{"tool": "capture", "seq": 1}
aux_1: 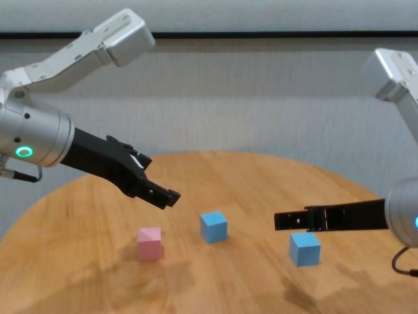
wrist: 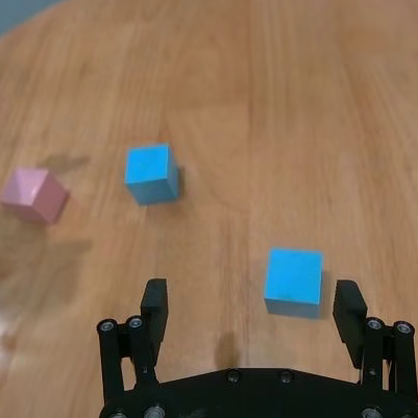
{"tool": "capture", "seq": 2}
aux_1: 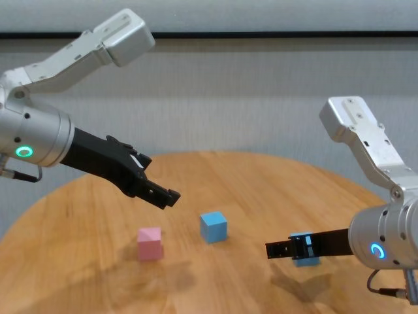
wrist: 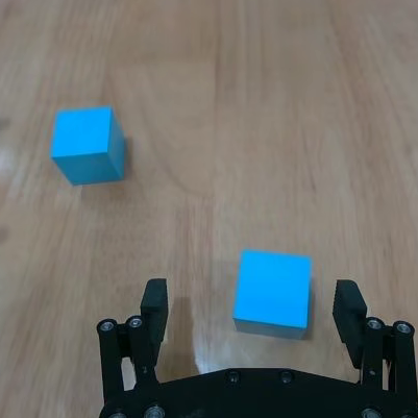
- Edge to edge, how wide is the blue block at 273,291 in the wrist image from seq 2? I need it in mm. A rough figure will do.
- A grasp on the blue block at 273,291 in the wrist image from seq 2 requires a jaw opening of about 30mm.
